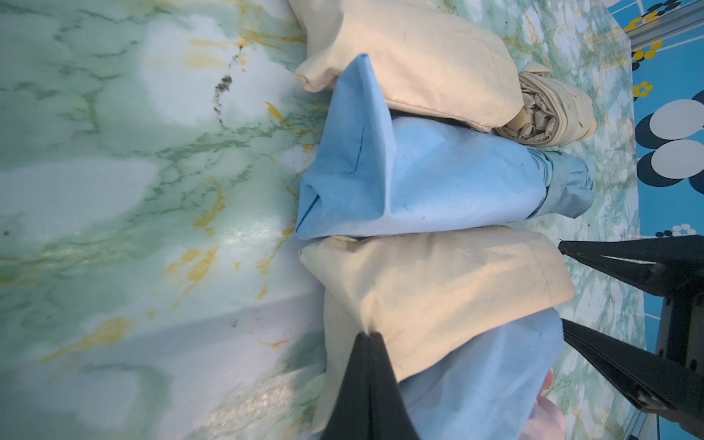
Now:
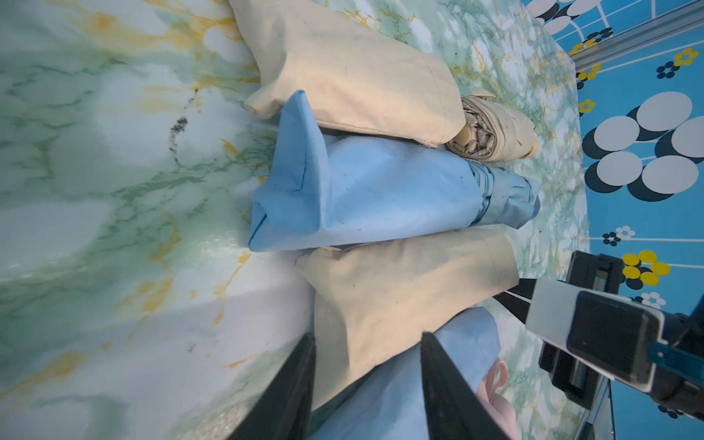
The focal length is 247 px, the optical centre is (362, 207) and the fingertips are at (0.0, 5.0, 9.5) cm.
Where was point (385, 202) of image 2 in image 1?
[449, 189]
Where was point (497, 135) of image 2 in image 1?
[558, 117]
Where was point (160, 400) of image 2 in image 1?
[204, 376]
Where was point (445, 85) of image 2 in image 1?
[502, 62]
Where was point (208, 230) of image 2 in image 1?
[252, 199]
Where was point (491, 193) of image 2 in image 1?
[549, 183]
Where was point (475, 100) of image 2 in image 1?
[531, 77]
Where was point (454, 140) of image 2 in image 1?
[508, 123]
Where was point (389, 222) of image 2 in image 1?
[452, 211]
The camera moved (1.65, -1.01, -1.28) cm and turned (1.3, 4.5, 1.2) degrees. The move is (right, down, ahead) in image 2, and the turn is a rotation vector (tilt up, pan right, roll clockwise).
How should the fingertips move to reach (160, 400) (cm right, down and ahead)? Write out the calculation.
Same point in image 1: (204, 376)
Lens distortion: small
With the camera's turn undone = (204, 376) rotated by (-1.3, -4.5, -1.2) degrees = (176, 398)
Parallax in x = 176 - 160 = 16 px
Pixels from centre = 176 - 362 = -186 px
Depth = (focal length × move right - pixels from centre × move ahead) / parallax = (247 × 1.65 - (-186) × (-1.28)) / 16 = (407.55 - 238.08) / 16 = 169.47 / 16 = 10.6 cm
Right of the camera ≈ -8.7 cm
Down from the camera ≈ 7.8 cm
Offset = (right, down, depth) - fingertips = (-8.7, 7.8, 10.6) - (0.0, 5.0, 9.5) = (-8.7, 2.8, 1.1) cm
Would the fingertips close on that exact spot? no
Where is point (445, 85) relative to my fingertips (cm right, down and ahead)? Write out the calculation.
Same point in image 1: (502, 62)
Lens distortion: small
With the camera's turn undone = (502, 62) rotated by (-1.3, -4.5, -1.2) degrees = (473, 72)
Parallax in x = 473 - 445 = 28 px
Pixels from centre = 473 - 362 = 111 px
Depth = (focal length × move right - pixels from centre × move ahead) / parallax = (247 × 1.65 - 111 × (-1.28)) / 28 = (407.55 - (-142.08)) / 28 = 549.63 / 28 = 19.6 cm
Right of the camera ≈ 6.6 cm
Down from the camera ≈ -9.0 cm
Offset = (right, down, depth) - fingertips = (6.6, -9.0, 19.6) - (0.0, 5.0, 9.5) = (6.6, -14.0, 10.1) cm
Would the fingertips close on that exact spot? no
